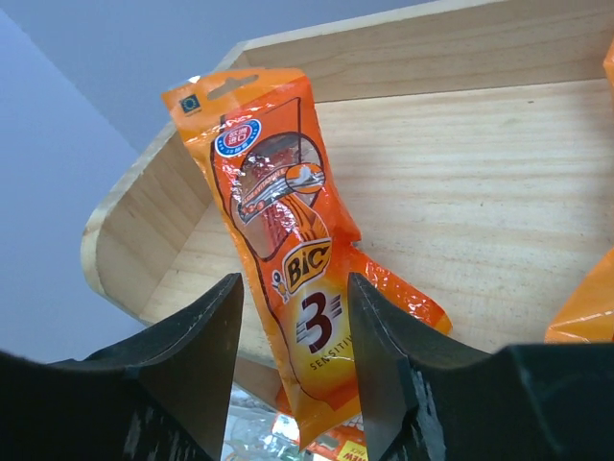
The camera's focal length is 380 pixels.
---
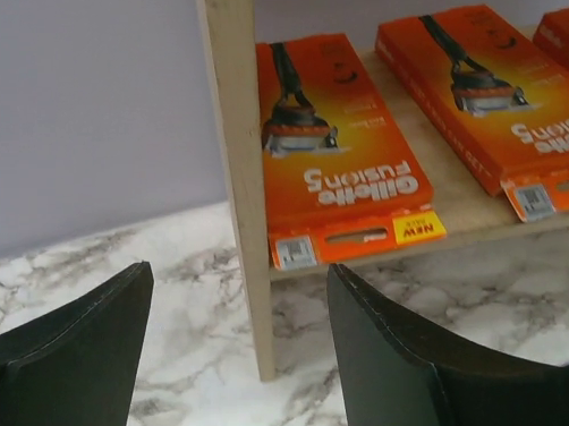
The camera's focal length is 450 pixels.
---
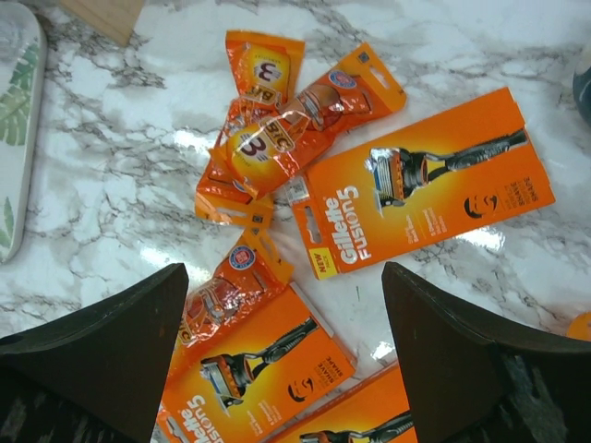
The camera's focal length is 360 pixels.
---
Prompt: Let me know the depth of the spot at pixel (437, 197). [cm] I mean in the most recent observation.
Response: 29.5 cm

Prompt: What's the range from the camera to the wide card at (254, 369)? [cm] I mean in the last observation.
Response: 33.1 cm

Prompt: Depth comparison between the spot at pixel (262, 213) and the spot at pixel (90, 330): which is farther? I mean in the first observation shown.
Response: the spot at pixel (90, 330)

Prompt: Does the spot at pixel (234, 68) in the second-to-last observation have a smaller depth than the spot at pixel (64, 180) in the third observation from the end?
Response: yes

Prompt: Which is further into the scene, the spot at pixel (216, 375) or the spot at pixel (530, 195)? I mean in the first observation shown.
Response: the spot at pixel (530, 195)

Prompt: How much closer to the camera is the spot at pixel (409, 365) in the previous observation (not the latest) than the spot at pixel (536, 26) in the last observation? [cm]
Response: 22.7 cm

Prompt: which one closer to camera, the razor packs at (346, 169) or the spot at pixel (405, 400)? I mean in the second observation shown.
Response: the spot at pixel (405, 400)

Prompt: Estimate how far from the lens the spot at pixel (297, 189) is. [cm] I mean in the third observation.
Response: 33.0 cm

